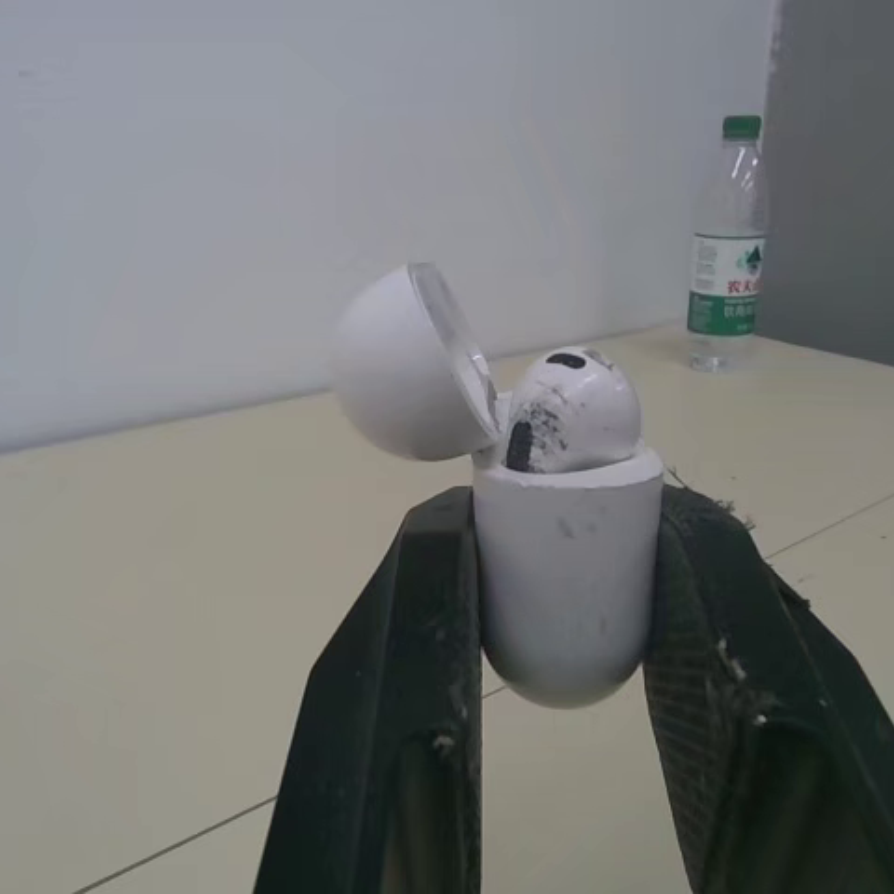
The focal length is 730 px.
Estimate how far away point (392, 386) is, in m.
0.07
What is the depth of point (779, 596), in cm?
6.9
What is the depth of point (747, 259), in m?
0.68
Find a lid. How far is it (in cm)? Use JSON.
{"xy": [410, 380], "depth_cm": 7.2}
